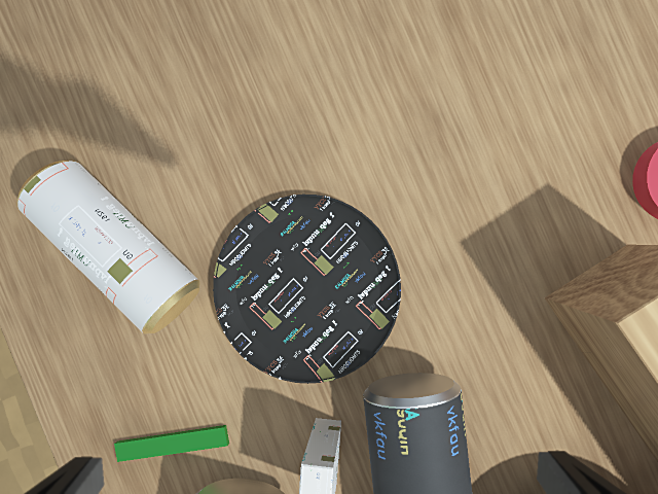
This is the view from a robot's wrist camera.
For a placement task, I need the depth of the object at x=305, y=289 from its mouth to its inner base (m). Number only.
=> 0.008
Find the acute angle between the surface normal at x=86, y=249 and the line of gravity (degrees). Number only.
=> 8
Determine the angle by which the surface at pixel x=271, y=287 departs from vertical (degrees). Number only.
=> 90
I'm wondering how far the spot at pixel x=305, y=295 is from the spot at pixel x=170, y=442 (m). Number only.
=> 0.154
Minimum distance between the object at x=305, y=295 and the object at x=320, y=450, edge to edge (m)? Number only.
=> 0.029
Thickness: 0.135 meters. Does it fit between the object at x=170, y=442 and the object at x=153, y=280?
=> No.
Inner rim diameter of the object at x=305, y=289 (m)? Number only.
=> 0.137
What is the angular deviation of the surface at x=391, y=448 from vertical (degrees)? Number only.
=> 58
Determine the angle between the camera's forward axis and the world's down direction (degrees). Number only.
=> 5
